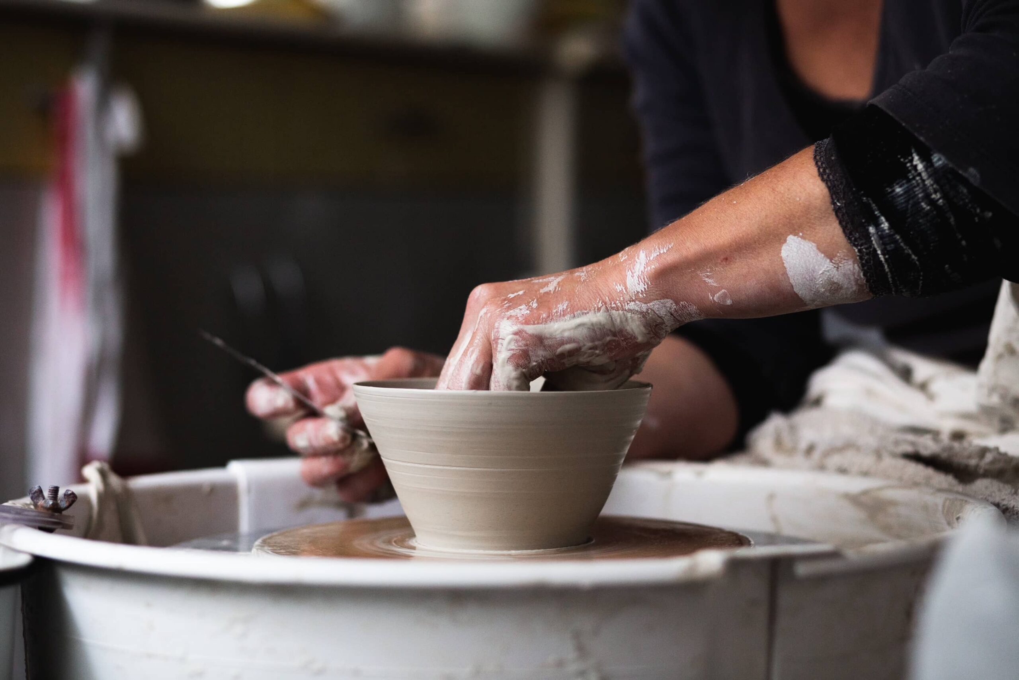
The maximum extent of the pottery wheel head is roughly 289 millimeters.
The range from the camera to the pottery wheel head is 838 millimeters.
